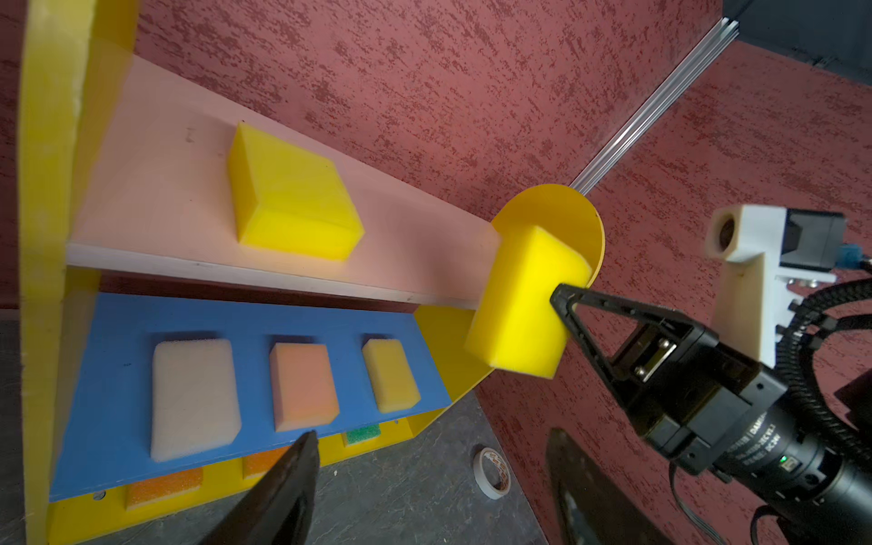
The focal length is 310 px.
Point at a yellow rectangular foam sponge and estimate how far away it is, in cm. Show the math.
Position in the image: (516, 337)
Edges: (506, 369), (553, 236)
Size in the image = sqrt((553 - 506)^2 + (369 - 236)^2) = 141 px
Physical size ≈ 8.5 cm
Depth = focal length * physical size / size in the image = 310 * 8.5 / 141 = 18.7 cm
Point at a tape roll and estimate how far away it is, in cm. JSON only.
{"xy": [495, 492], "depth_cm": 66.4}
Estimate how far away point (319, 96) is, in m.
0.393
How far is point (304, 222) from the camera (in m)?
0.185
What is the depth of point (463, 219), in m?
0.484
